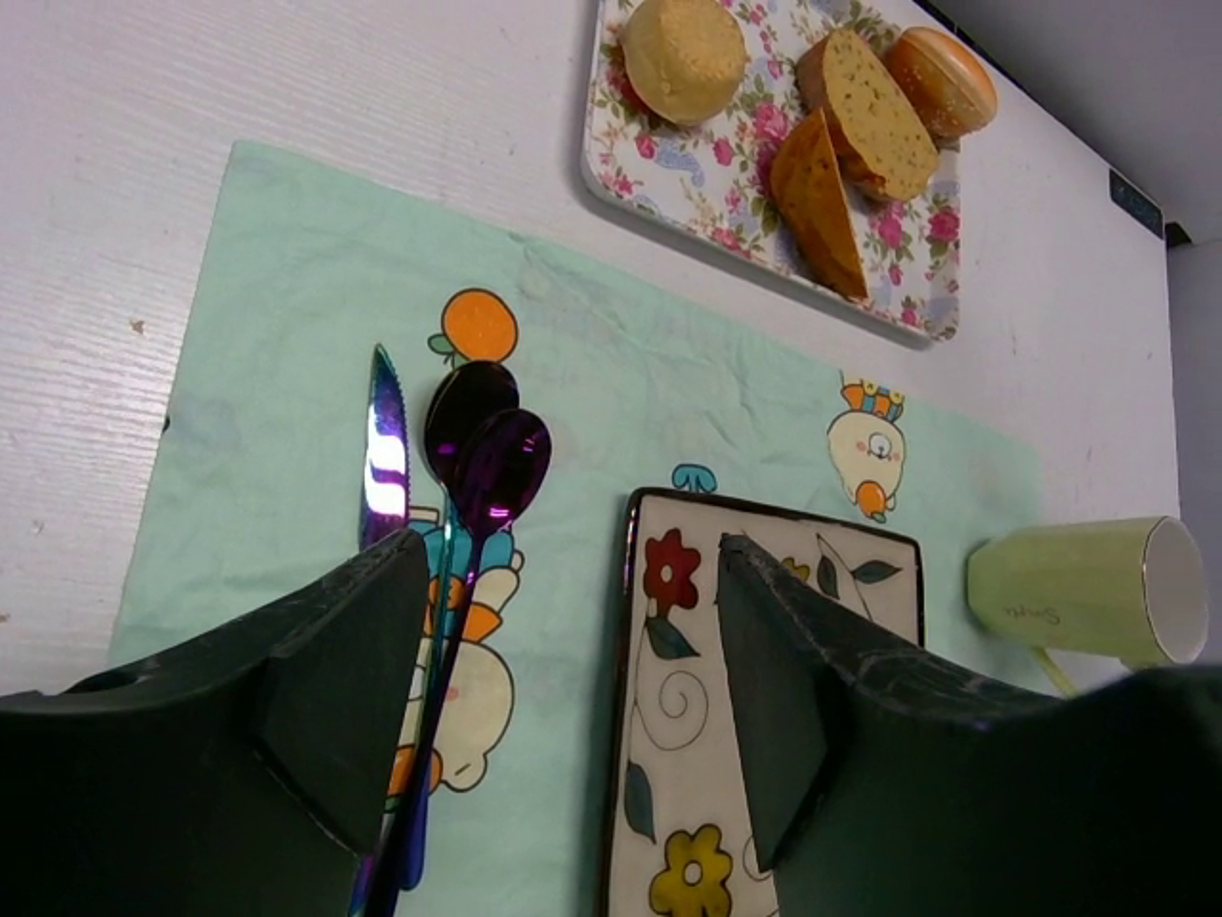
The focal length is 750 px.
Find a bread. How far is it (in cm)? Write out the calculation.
Position in the image: (881, 138)
Edge pixels: (820, 43), (912, 197)
Size in pixels = √((912 - 820)² + (197 - 43)²) = 179 px
True size ≈ 10.9 cm
Depth = focal length · true size / size in pixels = 750 · 10.9 / 179 = 45.7 cm
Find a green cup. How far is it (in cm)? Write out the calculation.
Position in the image: (1089, 587)
Edge pixels: (1087, 524), (1087, 652)
Size in pixels = 652 - 524 = 128 px
True size ≈ 7.5 cm
Depth = focal length · true size / size in pixels = 750 · 7.5 / 128 = 43.9 cm
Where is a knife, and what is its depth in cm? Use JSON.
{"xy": [384, 488], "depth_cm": 29.9}
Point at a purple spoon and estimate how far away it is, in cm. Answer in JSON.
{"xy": [506, 457], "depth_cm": 30.2}
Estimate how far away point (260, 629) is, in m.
0.093
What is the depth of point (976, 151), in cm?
57.1
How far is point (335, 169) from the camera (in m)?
0.304
